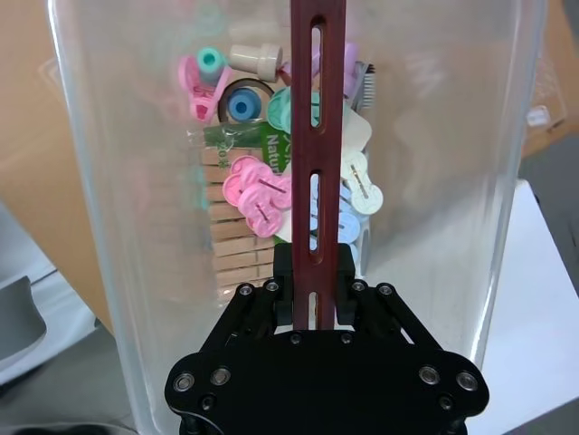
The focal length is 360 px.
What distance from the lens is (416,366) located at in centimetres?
11.0

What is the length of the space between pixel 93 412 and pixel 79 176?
99.3 centimetres

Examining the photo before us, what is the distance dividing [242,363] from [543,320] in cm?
47.1

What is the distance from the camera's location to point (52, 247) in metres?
0.43

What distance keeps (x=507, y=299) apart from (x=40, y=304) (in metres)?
0.71

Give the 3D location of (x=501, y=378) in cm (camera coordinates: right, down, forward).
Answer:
(27.6, 20.7, 45.4)

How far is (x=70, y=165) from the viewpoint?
407 mm

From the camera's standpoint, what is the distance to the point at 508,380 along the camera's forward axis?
456mm

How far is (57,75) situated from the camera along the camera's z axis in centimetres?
38.4

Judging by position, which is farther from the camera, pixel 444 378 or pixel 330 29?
pixel 330 29

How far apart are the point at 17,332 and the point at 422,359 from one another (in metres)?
0.50

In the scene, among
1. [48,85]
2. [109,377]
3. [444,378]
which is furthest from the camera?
[109,377]

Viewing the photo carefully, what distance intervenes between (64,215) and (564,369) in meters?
0.66

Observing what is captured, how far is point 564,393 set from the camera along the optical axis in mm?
464

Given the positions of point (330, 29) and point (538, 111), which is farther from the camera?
point (538, 111)

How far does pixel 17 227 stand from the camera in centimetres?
54.9

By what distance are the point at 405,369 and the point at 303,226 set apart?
0.07 m

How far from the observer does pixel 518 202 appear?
0.40 m

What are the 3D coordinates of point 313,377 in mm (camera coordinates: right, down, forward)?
(8, 49, 108)

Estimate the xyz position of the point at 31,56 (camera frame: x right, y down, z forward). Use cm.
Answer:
(-27.5, -17.3, 37.7)

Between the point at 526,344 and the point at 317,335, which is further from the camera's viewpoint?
the point at 526,344

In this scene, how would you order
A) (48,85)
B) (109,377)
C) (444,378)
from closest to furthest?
(444,378), (48,85), (109,377)

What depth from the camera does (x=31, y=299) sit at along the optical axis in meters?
0.47
